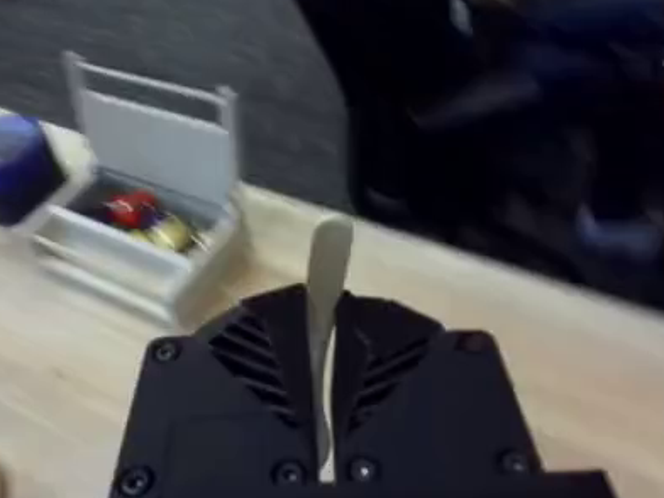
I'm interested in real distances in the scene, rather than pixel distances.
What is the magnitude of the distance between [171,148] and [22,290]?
0.636ft

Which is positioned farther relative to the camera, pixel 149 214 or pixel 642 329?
pixel 149 214

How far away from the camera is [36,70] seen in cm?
263.7

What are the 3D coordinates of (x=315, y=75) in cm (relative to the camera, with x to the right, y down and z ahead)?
(-6.5, -68.9, 244.4)

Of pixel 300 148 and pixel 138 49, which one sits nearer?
pixel 300 148

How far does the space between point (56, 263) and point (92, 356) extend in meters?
0.118

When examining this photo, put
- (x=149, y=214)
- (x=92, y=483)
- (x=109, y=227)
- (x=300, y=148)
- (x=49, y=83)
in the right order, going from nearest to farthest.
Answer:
1. (x=92, y=483)
2. (x=109, y=227)
3. (x=149, y=214)
4. (x=300, y=148)
5. (x=49, y=83)

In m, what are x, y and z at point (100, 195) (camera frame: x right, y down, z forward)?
(-0.227, -0.053, 0.603)

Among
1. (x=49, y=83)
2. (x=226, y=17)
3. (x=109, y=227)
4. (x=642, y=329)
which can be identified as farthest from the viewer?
(x=226, y=17)

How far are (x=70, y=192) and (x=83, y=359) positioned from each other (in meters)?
0.179

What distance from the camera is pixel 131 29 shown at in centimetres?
285.8

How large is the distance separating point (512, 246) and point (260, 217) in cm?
83.3

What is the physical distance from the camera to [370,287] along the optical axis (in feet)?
1.763

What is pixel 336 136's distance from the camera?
2143 mm

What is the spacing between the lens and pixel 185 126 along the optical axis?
524 millimetres

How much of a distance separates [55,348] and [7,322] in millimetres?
61

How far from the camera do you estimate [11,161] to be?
1.930 feet

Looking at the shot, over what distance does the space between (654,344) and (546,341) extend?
0.080 metres

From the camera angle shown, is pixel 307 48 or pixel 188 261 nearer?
pixel 188 261

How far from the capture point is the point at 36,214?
636 millimetres

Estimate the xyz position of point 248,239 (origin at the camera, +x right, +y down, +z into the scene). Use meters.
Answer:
(-0.077, -0.009, 0.570)

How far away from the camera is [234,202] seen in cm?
54.1

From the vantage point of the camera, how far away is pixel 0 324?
21.26 inches
